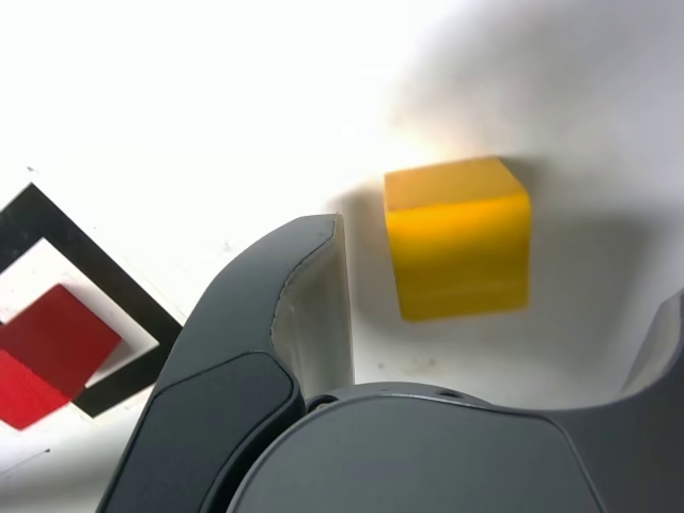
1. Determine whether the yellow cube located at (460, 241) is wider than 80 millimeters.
no
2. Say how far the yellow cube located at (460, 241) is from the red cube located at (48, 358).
172 millimeters
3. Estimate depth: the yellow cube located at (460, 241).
123 millimeters
